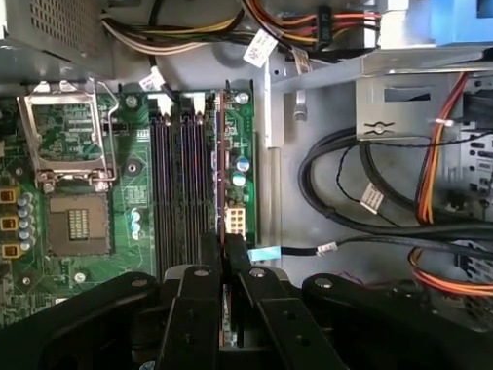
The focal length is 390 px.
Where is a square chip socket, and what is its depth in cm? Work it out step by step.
Position in the image: (78, 218)
Edge pixels: (47, 226), (109, 224)
Apparent size = sqrt((109 - 47)^2 + (226 - 224)^2) = 62 px
Real size: about 4.1 cm
Depth = focal length * real size / apparent size = 390 * 4.1 / 62 = 25.8 cm
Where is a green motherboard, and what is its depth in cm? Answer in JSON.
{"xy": [15, 247], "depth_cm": 25.1}
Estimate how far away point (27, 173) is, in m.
0.255
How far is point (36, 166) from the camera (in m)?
0.246
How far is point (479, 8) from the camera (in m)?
0.102
